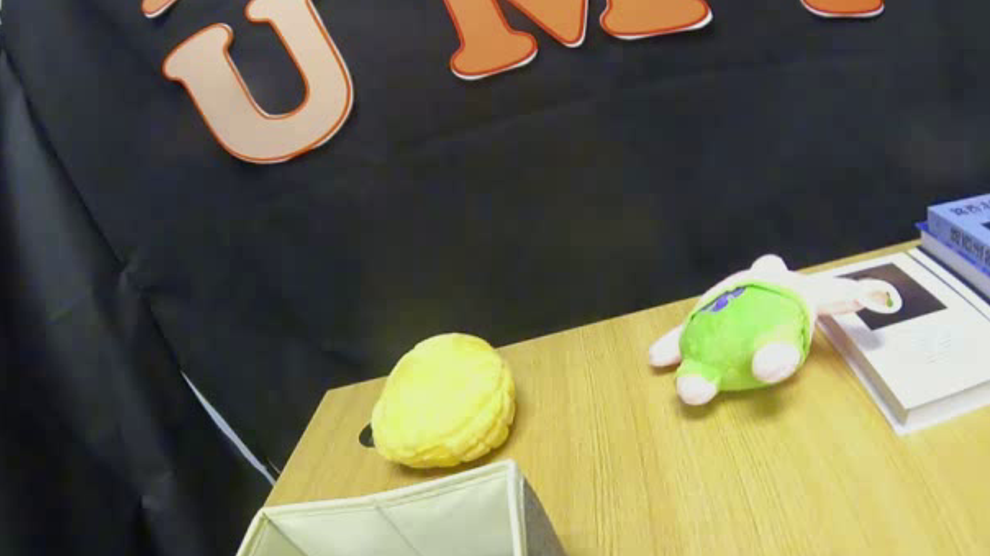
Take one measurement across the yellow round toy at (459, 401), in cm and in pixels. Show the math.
Physical span ≈ 13.3 cm
Edges: (377, 401), (513, 401)
Span in pixels = 513 - 377 = 136 px
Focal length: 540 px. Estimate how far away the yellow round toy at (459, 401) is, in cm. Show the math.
Distance = focal length × physical span / span in pixels = 540 × 13.3 / 136 = 52.8 cm
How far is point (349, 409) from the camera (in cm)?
73.1
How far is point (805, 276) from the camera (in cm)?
39.3
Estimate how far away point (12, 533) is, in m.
0.54
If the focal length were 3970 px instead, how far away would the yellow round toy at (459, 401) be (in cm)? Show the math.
Distance = focal length × physical span / span in pixels = 3970 × 13.3 / 136 = 388.2 cm
